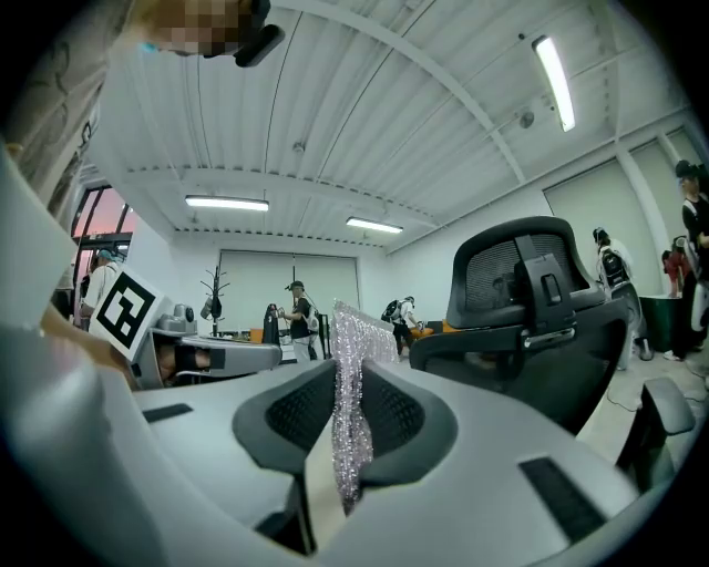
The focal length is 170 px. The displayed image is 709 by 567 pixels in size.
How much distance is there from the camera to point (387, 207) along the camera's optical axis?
277.7cm

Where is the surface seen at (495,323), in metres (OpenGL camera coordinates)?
(0.244, -0.077, -0.231)

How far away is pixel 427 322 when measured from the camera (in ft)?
12.07

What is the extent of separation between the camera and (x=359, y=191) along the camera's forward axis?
2.50 metres

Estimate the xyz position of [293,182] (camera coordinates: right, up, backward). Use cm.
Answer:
(-84.2, 135.2, -205.2)

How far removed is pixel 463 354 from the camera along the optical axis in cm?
26.5

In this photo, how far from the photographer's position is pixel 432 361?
30.2cm

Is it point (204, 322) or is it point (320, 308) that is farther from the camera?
point (320, 308)

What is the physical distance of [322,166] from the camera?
1.92 metres

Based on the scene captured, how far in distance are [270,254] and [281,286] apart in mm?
817

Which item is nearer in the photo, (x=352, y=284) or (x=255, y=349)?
(x=255, y=349)

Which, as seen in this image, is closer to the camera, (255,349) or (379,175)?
(255,349)

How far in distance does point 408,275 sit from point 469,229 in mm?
1941

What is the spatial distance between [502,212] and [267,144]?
3.80 m

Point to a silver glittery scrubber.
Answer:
[352,333]

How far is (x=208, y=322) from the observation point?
107.94 inches

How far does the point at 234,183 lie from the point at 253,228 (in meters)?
1.65

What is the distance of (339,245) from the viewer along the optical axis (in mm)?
4444
